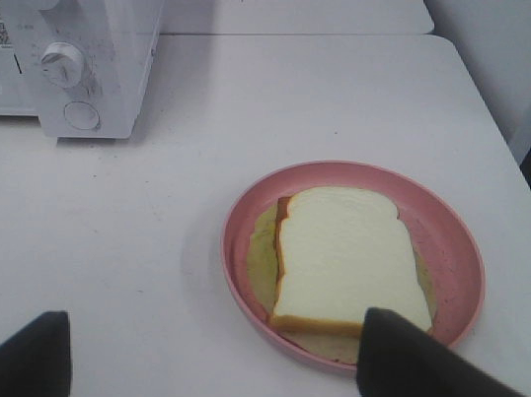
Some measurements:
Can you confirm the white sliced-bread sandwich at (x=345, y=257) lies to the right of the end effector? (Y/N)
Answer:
Y.
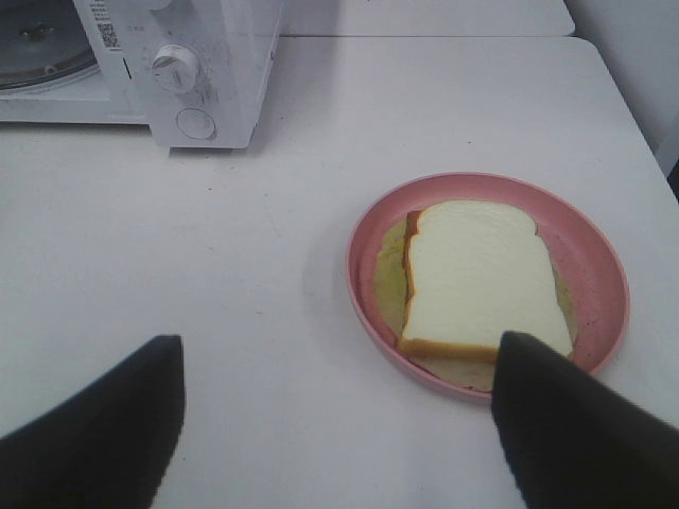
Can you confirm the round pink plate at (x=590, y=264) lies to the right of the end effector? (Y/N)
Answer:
Y.
